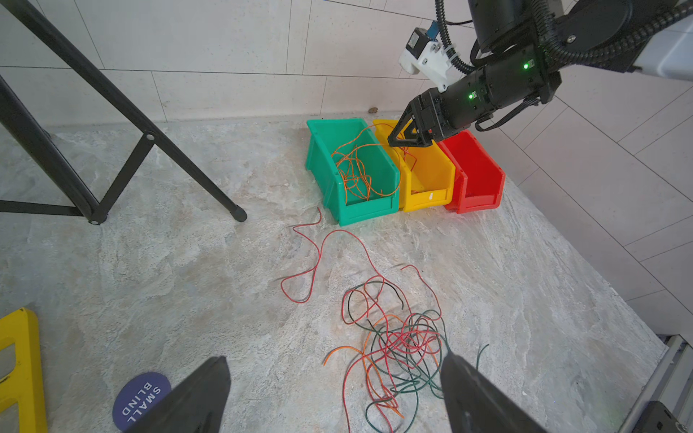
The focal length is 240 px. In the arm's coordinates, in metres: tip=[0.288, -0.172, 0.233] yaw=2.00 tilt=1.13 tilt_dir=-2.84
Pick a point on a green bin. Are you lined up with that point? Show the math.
Green bin: at (330, 132)
Going straight down, the gripper lands at: (285, 402)
Offset right in the image: about 0.028 m
Offset up in the image: about 0.386 m
Image right, in the arm's axes = (cos(yaw), sin(yaw)) = (cos(2.00), sin(2.00)) = (-0.416, 0.909)
Image up, in the arm's axes = (-sin(yaw), cos(yaw)) = (-0.909, -0.416)
Move = offset right * image right + offset up * image up = 0.028 * (-0.416, 0.909) + 0.386 * (-0.909, -0.416) = (-0.363, -0.135) m
Target = tip + move = (0.288, -0.172) + (-0.363, -0.135) = (-0.075, -0.307) m
Length of the move = sqrt((-0.363)^2 + (-0.135)^2) = 0.387 m
Lined up (within 0.02 m)? 0.387 >= 0.02, so no
